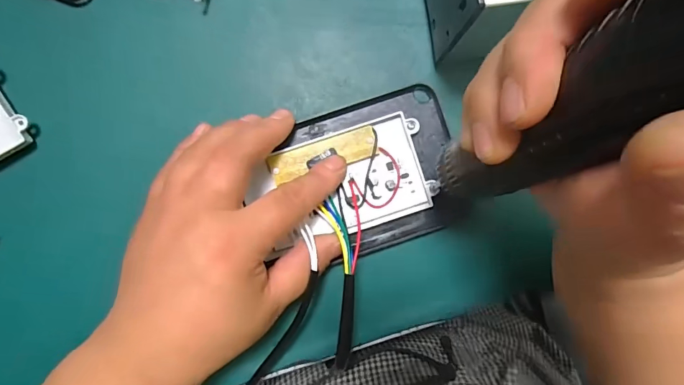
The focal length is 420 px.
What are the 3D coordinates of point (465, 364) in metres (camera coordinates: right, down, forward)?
(0.087, 0.121, 0.293)

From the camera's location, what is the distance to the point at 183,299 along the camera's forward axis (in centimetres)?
19.5

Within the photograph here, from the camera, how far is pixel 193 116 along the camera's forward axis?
0.287 metres

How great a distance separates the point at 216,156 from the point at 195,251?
4.9 centimetres

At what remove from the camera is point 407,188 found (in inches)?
9.92

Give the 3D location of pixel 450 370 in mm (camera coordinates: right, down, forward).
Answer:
(74, 122, 285)

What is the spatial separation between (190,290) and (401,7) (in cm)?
20.6

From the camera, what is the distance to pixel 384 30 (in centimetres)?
26.3

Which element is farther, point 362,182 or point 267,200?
point 362,182

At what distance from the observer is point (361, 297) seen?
25.6cm

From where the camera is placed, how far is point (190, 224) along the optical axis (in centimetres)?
20.2

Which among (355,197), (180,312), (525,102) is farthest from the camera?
(355,197)

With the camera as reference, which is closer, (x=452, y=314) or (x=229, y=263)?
(x=229, y=263)

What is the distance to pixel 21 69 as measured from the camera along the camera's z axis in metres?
0.263

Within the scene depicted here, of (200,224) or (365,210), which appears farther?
(365,210)

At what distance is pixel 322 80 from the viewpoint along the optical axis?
0.263 m

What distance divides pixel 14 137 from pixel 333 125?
190 mm

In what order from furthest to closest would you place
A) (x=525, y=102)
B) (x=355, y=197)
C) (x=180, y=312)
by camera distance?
(x=355, y=197) → (x=180, y=312) → (x=525, y=102)

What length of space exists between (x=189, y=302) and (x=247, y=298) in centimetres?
2.7

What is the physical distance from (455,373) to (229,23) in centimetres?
27.3

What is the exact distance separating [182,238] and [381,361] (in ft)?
0.560

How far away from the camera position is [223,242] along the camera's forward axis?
0.650ft

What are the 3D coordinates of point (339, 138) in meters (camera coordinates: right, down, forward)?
(-0.002, -0.033, 0.254)
